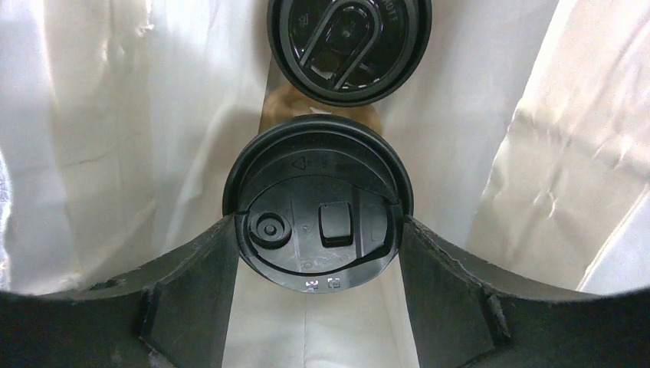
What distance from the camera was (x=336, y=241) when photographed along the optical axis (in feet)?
0.48

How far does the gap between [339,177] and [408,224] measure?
3.3 cm

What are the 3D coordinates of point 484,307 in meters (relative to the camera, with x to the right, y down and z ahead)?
(0.034, 0.026, 0.070)

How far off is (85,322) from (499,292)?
7.3cm

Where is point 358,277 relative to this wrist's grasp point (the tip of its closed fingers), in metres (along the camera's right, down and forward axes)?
(0.017, 0.025, 0.001)

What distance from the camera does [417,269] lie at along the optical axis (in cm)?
11.8

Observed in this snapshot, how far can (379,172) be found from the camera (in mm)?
138

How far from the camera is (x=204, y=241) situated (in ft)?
0.36

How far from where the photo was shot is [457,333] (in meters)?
0.08

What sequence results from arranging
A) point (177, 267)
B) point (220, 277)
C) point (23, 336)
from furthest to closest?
point (220, 277) → point (177, 267) → point (23, 336)

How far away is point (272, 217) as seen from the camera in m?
0.14

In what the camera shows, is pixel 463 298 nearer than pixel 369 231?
Yes

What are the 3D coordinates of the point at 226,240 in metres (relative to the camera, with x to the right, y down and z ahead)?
(-0.036, 0.020, 0.123)

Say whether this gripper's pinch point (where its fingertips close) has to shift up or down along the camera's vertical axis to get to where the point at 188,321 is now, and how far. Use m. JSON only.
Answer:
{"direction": "down", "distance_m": 0.020}

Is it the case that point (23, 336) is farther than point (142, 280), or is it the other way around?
point (142, 280)

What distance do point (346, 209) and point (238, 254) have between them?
0.05 metres

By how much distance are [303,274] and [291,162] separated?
53 millimetres

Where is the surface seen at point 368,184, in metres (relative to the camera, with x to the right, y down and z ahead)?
(0.019, 0.000, 0.138)

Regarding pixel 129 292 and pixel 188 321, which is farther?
pixel 188 321

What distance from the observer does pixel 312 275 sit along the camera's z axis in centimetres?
15.2

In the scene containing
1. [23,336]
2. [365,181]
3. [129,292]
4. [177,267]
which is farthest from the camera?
[365,181]

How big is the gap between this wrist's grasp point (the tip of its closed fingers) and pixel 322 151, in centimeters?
3.4

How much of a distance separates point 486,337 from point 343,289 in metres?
0.09

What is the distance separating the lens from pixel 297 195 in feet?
0.45

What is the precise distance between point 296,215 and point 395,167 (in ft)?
0.16

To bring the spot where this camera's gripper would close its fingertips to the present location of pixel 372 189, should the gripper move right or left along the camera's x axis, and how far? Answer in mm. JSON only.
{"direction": "right", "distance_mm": 22}

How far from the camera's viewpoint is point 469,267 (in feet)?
0.29
